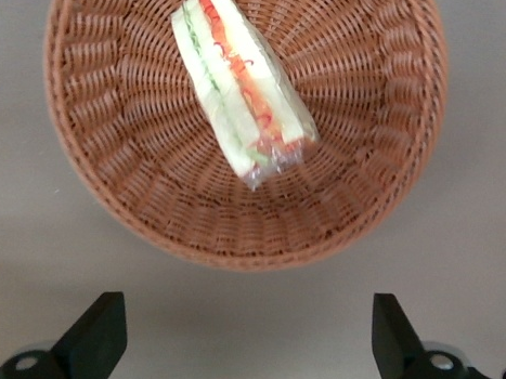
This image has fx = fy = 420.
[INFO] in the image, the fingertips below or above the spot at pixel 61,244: Below
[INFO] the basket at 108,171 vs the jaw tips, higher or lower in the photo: Higher
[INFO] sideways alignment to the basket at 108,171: Left: 129mm
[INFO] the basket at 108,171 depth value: 342mm
